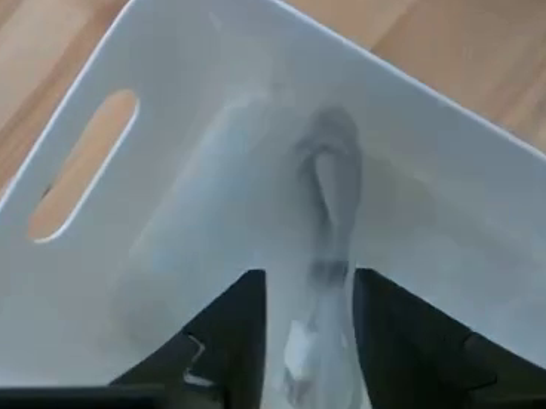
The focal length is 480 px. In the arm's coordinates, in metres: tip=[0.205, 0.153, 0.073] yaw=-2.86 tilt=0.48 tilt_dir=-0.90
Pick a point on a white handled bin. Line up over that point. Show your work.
White handled bin: at (94, 223)
Spot straight below the gripper: (341, 280)
Gap right in the picture ≈ -0.088 m
Gap up in the picture ≈ 0.021 m
Picture right, in the arm's axes = (cos(yaw), sin(yaw)) = (cos(-2.86), sin(-2.86)) = (-0.961, -0.278)
Picture up, in the arm's axes = (-sin(yaw), cos(yaw)) = (0.278, -0.961)
Move = gap right * picture right + gap up * picture up = -0.088 * (-0.961, -0.278) + 0.021 * (0.278, -0.961) = (0.090, 0.004) m
Goal = tip + move = (0.205, 0.153) + (0.090, 0.004) = (0.295, 0.157) m
Length of the move = sqrt(0.090^2 + 0.004^2) = 0.090 m
Already lined up (within 0.02 m)? 0.090 >= 0.02, so no
